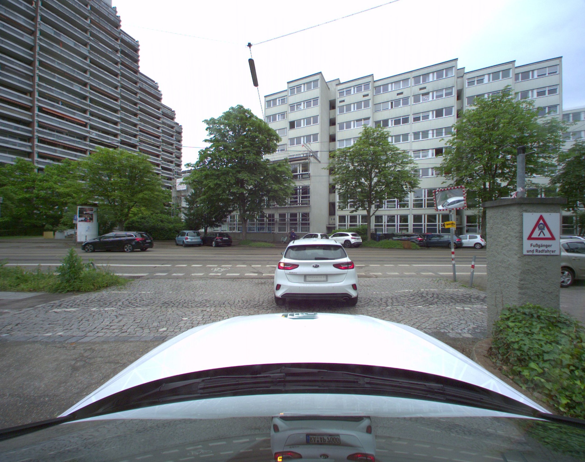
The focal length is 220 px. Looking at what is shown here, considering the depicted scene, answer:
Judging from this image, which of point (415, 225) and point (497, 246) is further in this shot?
point (415, 225)

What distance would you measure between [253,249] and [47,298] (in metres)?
14.0

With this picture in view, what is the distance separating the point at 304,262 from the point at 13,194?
40864mm

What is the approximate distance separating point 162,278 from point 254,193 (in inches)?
634

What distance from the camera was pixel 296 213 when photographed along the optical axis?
3135 centimetres

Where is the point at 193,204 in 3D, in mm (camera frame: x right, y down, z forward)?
(-12765, -3117, 26962)

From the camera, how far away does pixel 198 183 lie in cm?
2126

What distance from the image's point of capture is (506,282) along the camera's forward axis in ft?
22.9

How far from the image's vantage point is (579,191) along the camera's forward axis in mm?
23451

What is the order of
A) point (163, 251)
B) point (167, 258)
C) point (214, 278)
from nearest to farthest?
point (214, 278)
point (167, 258)
point (163, 251)

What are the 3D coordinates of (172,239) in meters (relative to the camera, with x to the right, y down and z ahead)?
(-15.66, 1.23, 27.61)

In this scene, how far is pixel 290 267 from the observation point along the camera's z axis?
439 cm

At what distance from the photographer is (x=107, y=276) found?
6.64m

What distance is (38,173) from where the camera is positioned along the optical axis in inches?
1611

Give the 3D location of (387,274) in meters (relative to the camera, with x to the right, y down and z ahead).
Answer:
(3.58, 1.73, 8.59)

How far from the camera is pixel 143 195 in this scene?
21.8m

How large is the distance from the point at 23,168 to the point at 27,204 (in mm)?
6560

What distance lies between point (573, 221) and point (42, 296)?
52.0m

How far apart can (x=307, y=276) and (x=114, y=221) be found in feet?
109

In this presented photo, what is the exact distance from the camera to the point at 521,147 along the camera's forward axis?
2974 millimetres

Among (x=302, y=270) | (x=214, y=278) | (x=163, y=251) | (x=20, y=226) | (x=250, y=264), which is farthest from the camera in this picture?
(x=20, y=226)

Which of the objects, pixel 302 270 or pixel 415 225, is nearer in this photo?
pixel 302 270

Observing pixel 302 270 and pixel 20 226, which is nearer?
pixel 302 270
